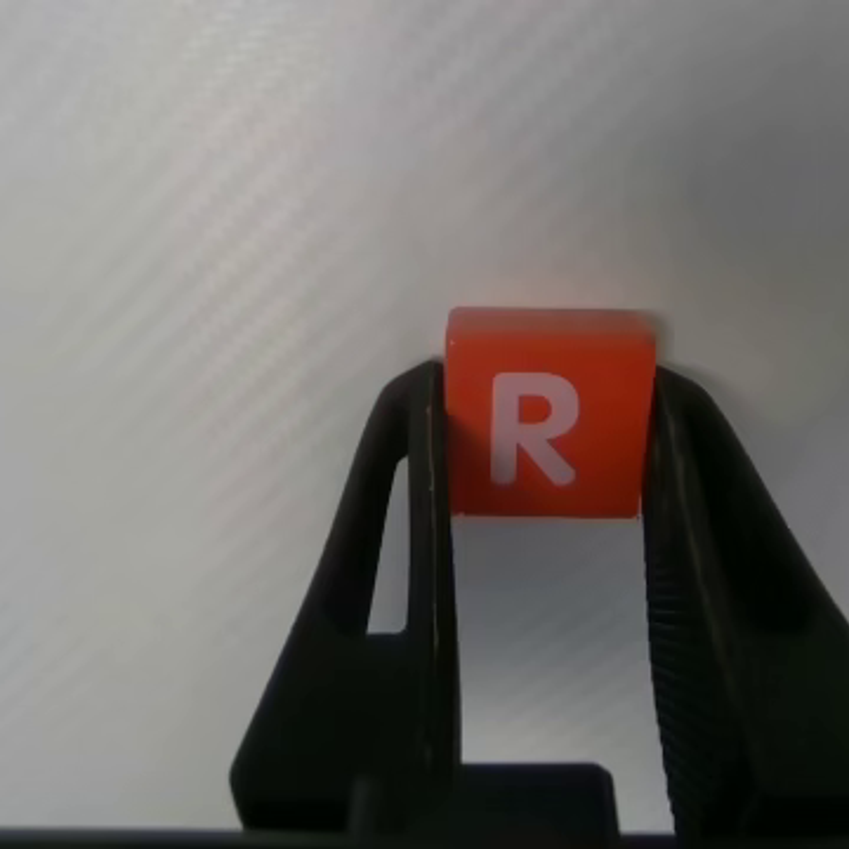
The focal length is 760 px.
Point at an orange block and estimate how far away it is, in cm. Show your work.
Location: (545, 366)
Edges: (446, 412), (649, 412)
Apparent span = 649 - 446 = 203 px
Real span ≈ 2.9 cm
Depth = focal length * real span / apparent span = 760 * 2.9 / 203 = 10.9 cm
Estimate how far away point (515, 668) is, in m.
0.144
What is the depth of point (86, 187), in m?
0.111
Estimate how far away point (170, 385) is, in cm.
12.3
